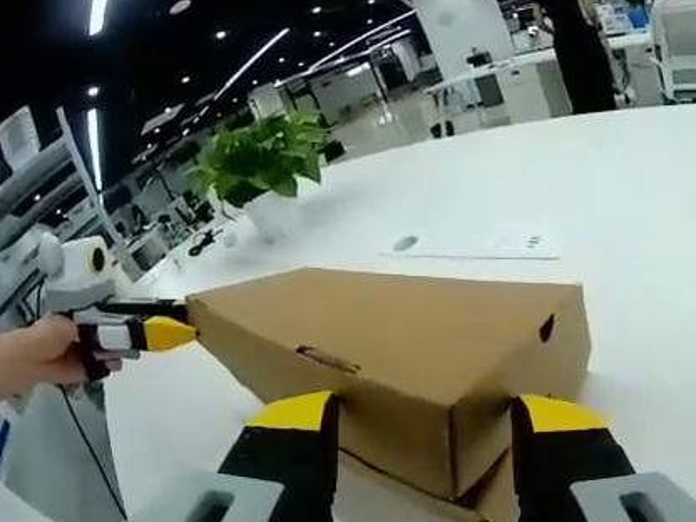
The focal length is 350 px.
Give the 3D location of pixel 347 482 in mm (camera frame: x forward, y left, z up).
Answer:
(252, 9, -184)

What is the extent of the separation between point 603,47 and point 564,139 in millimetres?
2065

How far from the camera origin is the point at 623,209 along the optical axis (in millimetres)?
344

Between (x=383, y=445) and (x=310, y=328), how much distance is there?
66 millimetres

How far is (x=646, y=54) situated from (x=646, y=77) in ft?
0.63

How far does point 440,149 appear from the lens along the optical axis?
954mm

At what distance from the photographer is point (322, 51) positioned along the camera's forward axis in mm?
5167

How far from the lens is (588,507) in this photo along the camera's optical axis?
40mm

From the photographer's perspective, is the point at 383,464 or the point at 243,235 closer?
the point at 383,464

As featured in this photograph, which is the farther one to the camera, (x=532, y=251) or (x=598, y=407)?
(x=532, y=251)

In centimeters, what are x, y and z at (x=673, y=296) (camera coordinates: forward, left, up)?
(21.3, -28.5, -3.9)

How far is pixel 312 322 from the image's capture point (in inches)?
6.62

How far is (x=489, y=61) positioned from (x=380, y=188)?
4790mm

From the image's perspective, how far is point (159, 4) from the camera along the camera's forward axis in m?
2.46

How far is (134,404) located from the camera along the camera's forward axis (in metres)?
0.54

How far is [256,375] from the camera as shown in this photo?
7.48 inches

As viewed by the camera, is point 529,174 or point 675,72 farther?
point 675,72

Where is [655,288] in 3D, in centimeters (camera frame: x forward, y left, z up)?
(23.4, -28.0, -3.1)

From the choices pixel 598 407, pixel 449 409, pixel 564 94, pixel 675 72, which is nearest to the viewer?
pixel 449 409

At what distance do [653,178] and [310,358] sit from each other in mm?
525

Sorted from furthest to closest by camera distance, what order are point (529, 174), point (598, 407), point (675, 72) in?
1. point (675, 72)
2. point (529, 174)
3. point (598, 407)

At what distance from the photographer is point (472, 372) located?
0.10 m

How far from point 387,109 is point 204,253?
4.76 meters
